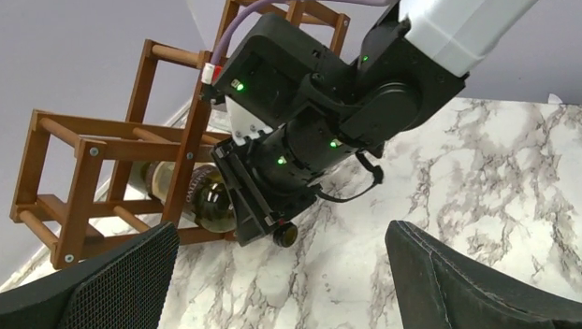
Can you tell me whether point (516, 12) or point (447, 309) is closer to the camera? point (447, 309)
Is point (15, 107) or is point (97, 148) the farther one from the camera? point (15, 107)
Distance of point (45, 69) from the lens? Measure in millimetres. Roughly is fine. approximately 621 mm
